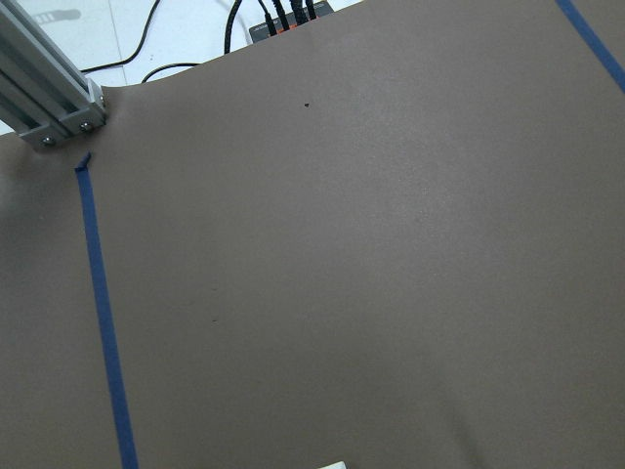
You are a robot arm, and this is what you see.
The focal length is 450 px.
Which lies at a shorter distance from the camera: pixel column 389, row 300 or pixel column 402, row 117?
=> pixel column 389, row 300
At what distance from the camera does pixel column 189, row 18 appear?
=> 0.552 m
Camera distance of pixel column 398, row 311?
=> 0.287 m
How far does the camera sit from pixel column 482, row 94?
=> 0.333 m
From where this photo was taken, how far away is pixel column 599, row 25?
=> 0.339 m
